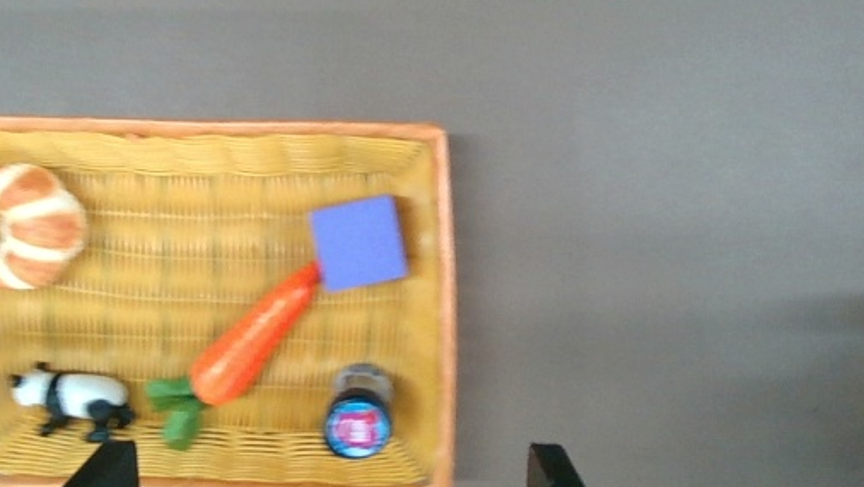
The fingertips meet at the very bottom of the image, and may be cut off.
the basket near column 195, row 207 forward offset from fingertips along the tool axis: 38.6 cm.
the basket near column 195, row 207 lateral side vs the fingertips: Left.
